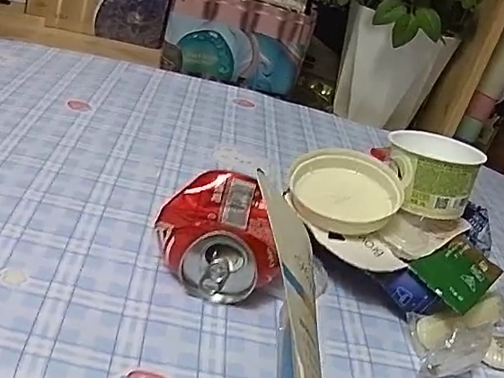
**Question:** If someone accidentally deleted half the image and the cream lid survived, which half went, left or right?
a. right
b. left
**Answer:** b.

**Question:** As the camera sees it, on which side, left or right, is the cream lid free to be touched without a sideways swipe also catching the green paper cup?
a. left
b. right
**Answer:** a.

